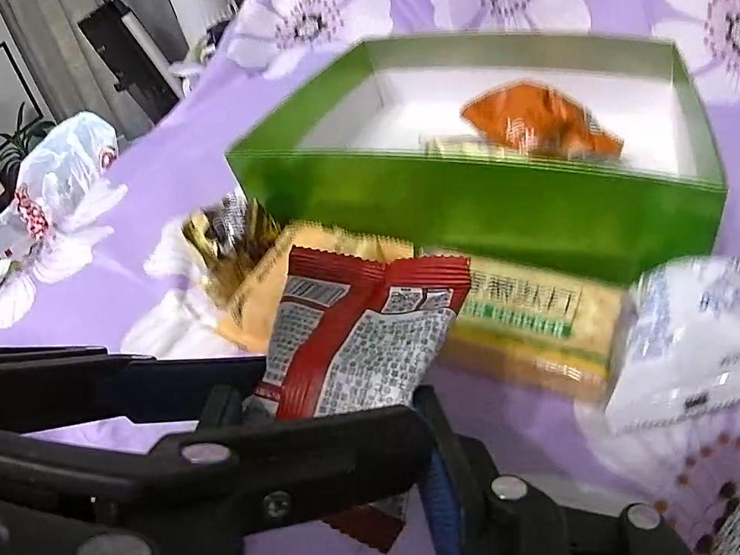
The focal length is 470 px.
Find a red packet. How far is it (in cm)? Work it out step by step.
Position in the image: (361, 328)
Endpoints: (273, 332), (443, 341)
Apparent span = √((443 − 273)² + (341 − 332)²) = 170 px
True span ≈ 4.7 cm
Depth = focal length × true span ÷ apparent span = 470 × 4.7 ÷ 170 = 13.0 cm
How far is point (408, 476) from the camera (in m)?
0.09
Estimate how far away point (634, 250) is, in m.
0.17
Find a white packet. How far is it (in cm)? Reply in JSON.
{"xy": [694, 349], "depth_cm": 12.6}
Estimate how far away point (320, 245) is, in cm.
24.5
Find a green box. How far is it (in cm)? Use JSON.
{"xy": [335, 156], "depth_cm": 23.0}
